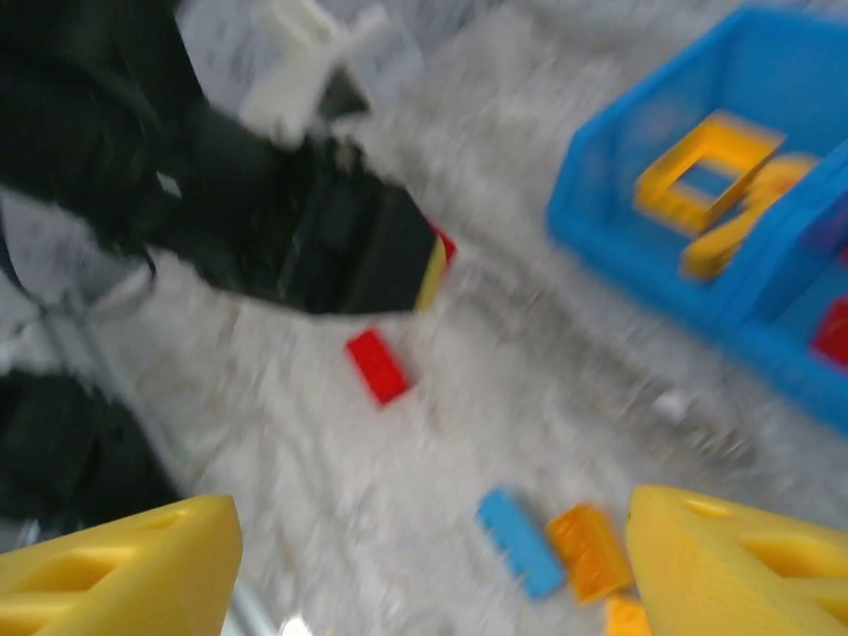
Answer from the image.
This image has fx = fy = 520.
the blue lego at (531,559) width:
23 mm.
